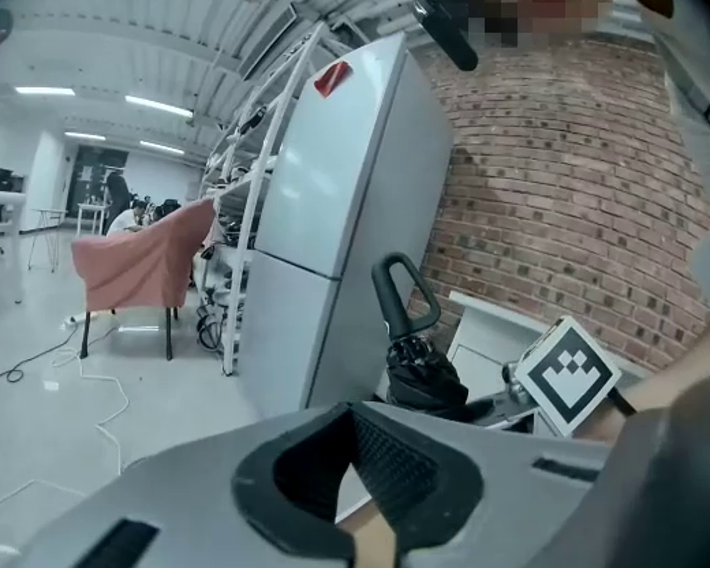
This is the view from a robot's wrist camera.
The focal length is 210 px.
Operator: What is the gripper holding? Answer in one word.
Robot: Nothing
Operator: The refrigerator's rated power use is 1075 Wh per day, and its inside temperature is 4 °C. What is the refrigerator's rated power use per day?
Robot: 1075 Wh per day
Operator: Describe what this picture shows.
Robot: A wide-angle view of an indoor workspace shows a tall fridge beside a brick wall, with shelves, a chair and people in the background.
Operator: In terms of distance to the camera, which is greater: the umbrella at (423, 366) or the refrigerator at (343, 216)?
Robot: The refrigerator, by depth.
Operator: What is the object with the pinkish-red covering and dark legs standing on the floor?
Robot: It is a chair.
